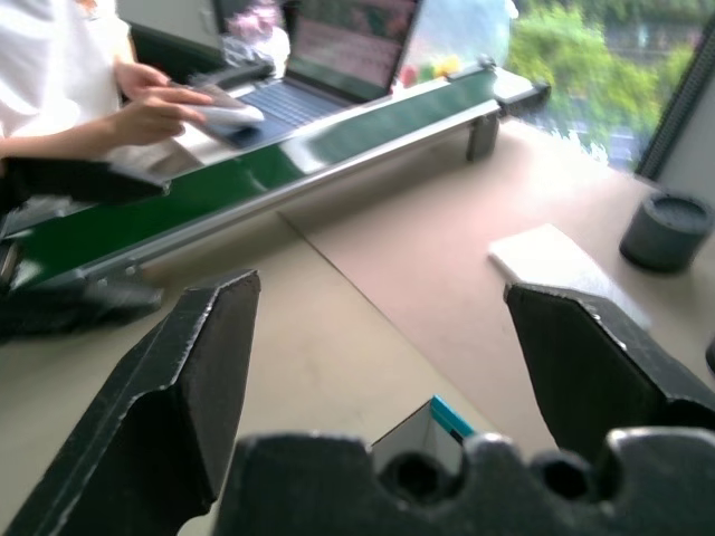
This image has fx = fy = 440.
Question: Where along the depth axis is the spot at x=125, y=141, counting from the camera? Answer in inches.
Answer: 21.9

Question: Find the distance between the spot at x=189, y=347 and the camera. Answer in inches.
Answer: 2.5

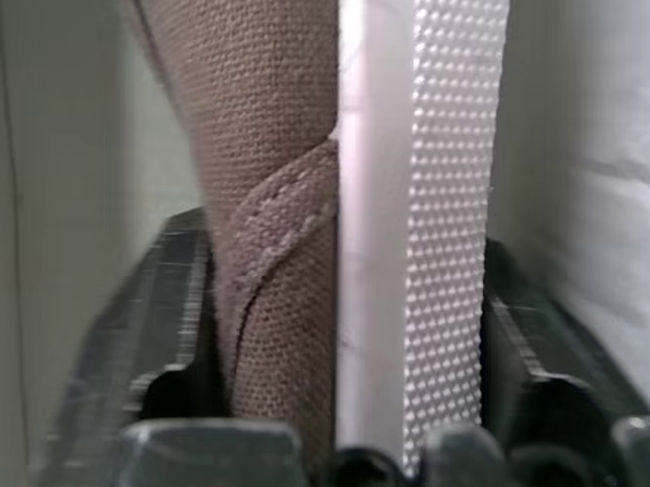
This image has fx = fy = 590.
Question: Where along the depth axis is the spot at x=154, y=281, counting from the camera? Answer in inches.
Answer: 2.7

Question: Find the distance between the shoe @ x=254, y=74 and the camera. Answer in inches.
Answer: 2.4

